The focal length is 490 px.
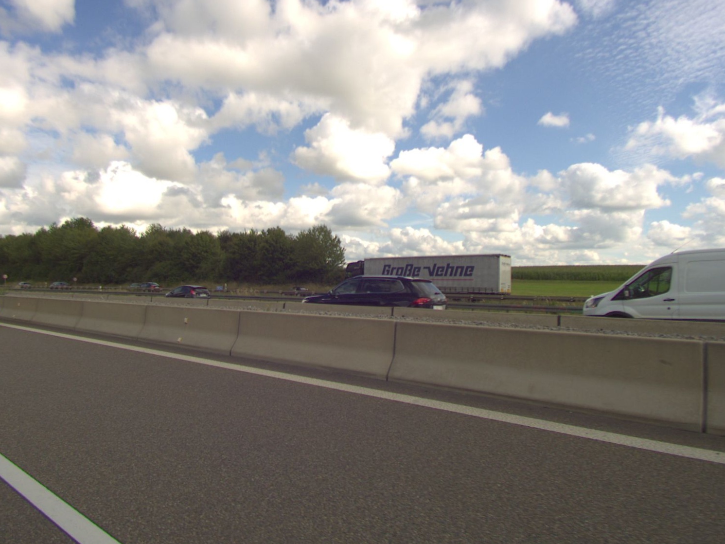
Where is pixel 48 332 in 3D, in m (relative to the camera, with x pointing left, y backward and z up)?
(8.92, -13.05, -1.66)

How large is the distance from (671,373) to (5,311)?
66.5ft

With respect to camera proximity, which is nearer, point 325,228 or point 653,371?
point 653,371

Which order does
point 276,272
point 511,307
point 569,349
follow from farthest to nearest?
point 276,272 → point 511,307 → point 569,349

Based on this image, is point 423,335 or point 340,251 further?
point 340,251

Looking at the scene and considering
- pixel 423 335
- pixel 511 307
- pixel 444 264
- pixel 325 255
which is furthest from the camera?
pixel 325 255

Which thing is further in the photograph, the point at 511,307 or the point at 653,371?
the point at 511,307

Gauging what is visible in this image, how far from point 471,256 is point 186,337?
114 ft

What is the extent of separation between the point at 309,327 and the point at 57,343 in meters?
6.65

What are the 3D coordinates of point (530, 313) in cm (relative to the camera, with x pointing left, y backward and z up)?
(-381, -1148, -92)

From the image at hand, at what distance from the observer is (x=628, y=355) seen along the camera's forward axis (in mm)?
5366

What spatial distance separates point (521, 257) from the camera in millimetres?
40408

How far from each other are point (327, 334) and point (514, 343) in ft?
9.51

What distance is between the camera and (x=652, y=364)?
5209mm

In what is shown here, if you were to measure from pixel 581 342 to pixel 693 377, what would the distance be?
100 cm

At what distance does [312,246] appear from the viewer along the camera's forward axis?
6281 cm

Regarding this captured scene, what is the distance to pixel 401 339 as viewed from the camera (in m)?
6.92

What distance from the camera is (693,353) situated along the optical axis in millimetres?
5044

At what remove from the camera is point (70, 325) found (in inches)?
519

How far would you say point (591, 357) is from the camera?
5.55 meters

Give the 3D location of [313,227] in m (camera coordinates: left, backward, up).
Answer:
(6.58, -65.03, 5.81)

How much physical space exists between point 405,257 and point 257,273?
103ft

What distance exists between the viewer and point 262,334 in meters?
8.59
